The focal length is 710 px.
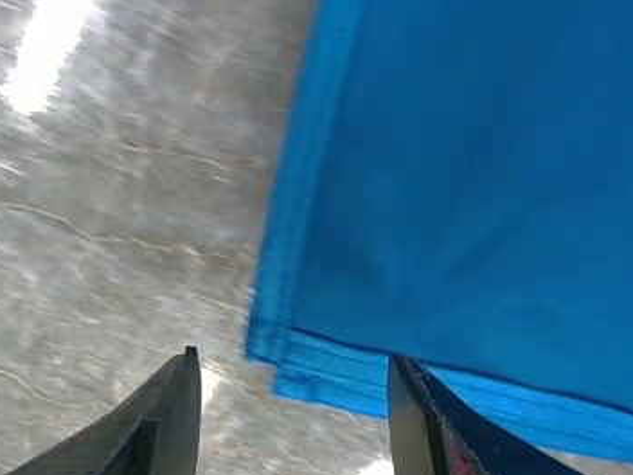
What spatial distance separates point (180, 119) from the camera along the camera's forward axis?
0.14m

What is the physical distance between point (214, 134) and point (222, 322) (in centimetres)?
4.7

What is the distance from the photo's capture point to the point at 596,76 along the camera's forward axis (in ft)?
0.43

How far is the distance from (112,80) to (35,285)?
0.06 m

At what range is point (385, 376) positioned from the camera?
0.544 ft

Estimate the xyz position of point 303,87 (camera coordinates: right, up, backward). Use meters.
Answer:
(-0.003, 0.028, -0.133)

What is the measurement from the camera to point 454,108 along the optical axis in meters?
0.14

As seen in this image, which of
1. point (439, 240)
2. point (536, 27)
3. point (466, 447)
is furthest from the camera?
point (439, 240)

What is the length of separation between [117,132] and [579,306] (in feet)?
0.34

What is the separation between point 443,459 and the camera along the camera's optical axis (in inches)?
3.69

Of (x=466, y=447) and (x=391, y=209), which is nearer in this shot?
(x=466, y=447)

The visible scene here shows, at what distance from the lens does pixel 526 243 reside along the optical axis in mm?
148

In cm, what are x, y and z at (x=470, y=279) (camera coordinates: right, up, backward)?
(3.3, -0.9, -15.2)

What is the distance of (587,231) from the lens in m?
0.14

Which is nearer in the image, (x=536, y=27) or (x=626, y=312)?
(x=536, y=27)

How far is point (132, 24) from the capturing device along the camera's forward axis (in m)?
0.13

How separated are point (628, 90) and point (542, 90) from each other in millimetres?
16

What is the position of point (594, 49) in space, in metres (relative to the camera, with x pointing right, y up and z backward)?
(0.050, 0.034, -0.129)

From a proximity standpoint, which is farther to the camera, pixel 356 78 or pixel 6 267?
pixel 6 267

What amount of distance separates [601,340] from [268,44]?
0.10 m

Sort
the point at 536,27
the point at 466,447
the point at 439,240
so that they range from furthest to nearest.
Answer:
the point at 439,240 > the point at 536,27 > the point at 466,447

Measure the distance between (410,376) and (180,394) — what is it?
0.04 m

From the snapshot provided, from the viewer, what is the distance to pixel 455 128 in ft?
0.45
